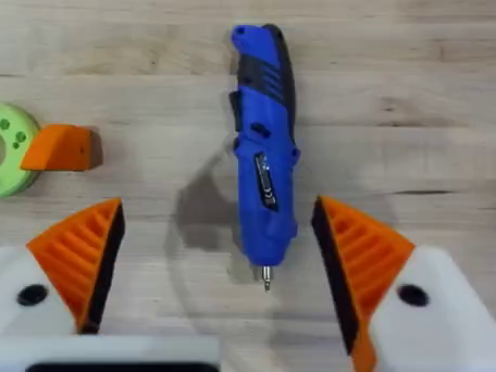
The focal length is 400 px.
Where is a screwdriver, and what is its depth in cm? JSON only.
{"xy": [262, 146], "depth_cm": 32.3}
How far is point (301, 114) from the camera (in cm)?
36.1
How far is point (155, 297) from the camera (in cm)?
37.8
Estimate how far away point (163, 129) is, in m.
0.37
